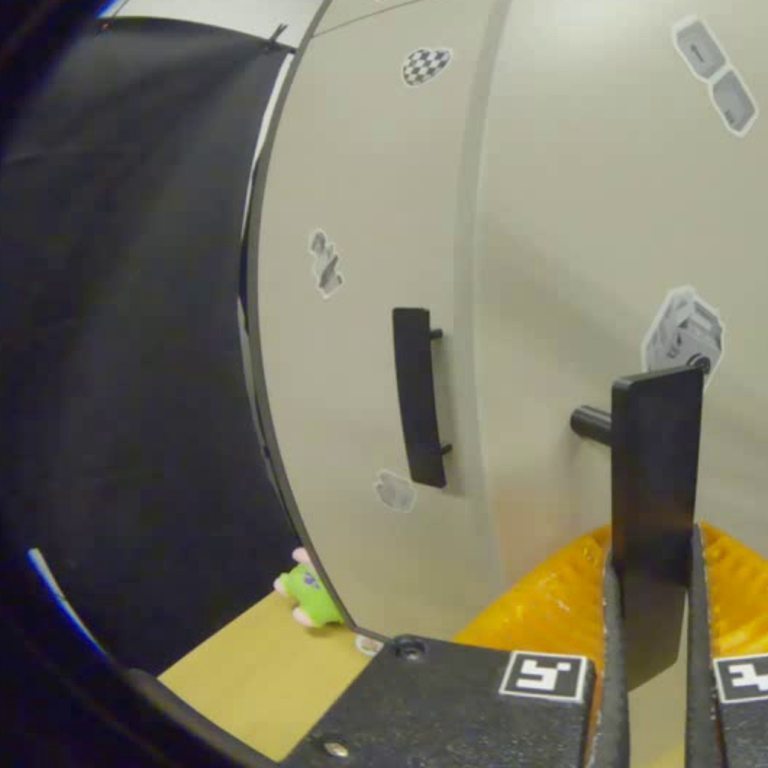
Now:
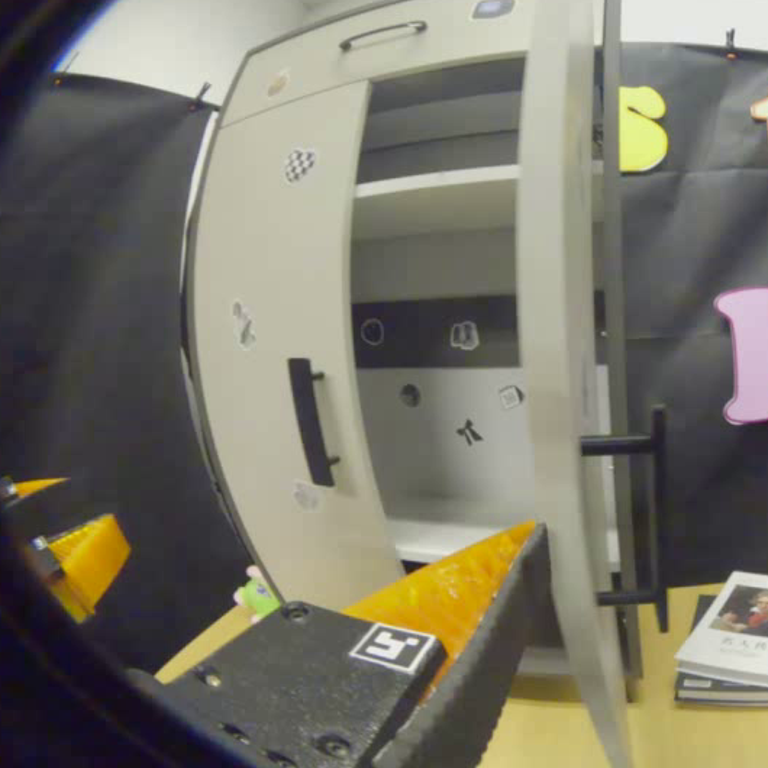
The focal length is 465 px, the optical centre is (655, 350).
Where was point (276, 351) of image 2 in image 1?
[371, 300]
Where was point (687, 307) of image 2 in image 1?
out of view
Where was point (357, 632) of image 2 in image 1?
on the gripper
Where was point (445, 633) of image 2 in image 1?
on the gripper
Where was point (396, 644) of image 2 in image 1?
on the gripper
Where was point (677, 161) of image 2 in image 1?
out of view
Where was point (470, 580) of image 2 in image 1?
on the gripper
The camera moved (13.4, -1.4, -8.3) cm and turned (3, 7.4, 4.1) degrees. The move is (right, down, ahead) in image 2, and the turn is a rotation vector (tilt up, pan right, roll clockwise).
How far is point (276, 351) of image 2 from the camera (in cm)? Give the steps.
Same point in image 1: (371, 300)
Lens distortion: too large to triangulate
Depth by eye: about 37.2 cm
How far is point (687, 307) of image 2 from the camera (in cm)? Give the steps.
Same point in image 1: out of view, so can't triangulate
Depth by eye: about 95.4 cm
